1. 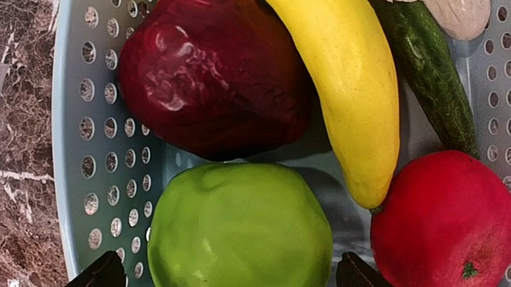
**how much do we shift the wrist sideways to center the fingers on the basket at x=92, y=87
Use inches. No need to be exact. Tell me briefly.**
Probably 2 inches to the left.

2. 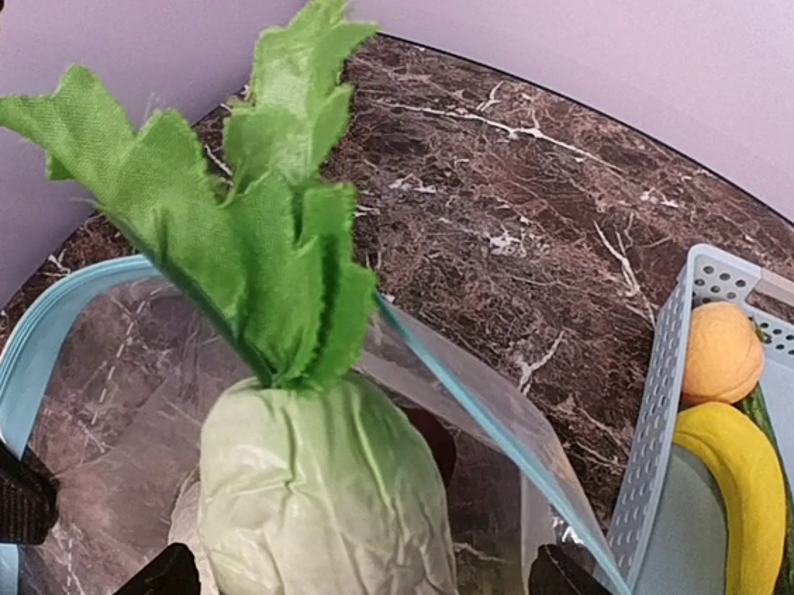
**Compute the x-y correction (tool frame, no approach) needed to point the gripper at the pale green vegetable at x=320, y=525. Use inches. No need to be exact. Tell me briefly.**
Correction is 0 inches to the left and 1 inch up.

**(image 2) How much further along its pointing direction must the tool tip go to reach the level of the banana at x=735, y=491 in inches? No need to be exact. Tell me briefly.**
Something like 4 inches.

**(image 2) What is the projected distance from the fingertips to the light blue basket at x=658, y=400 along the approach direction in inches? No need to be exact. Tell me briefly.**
Roughly 6 inches.

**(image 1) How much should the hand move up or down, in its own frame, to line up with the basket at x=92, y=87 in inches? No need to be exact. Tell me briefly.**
Roughly 2 inches up.

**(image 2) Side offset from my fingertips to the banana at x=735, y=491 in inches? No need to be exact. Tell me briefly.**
Approximately 10 inches to the right.

